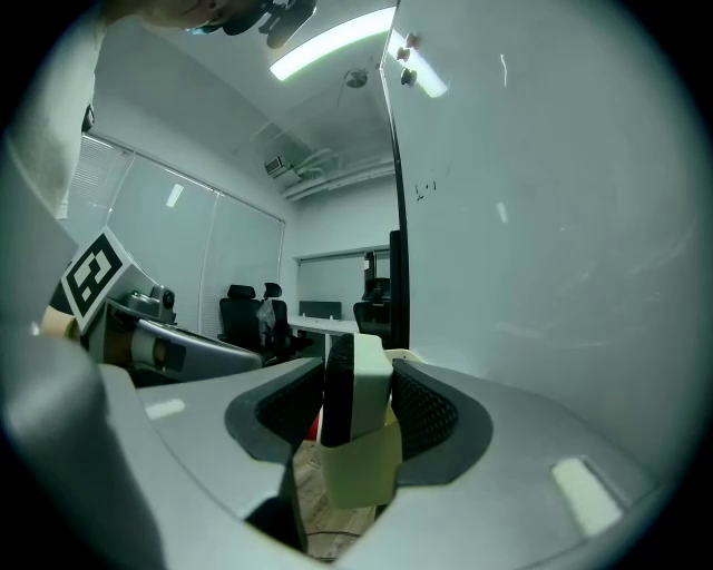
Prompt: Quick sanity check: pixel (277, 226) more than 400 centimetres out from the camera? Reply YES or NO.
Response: NO

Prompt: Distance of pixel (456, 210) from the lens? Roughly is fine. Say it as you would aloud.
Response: twelve centimetres

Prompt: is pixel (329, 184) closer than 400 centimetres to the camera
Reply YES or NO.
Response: YES

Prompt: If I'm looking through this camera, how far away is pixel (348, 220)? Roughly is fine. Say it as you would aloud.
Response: two hundred fifty-one centimetres

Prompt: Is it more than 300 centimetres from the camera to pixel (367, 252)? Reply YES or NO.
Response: NO

